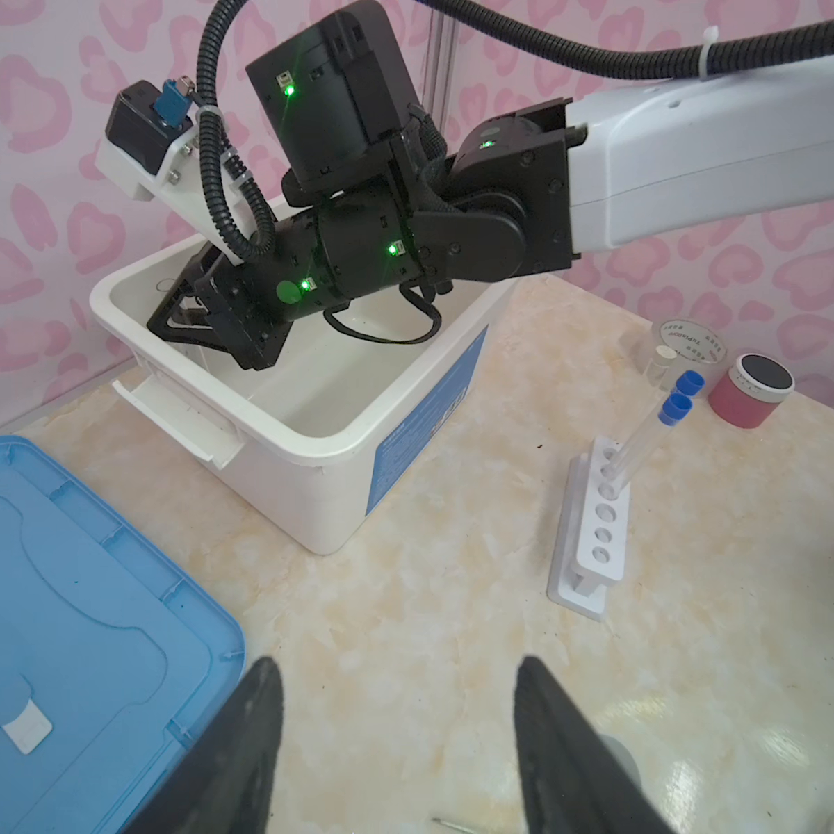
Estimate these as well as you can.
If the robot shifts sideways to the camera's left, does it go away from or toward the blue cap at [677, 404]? away from
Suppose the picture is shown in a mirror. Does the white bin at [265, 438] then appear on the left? no
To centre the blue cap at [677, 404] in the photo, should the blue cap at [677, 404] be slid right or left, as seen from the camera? left
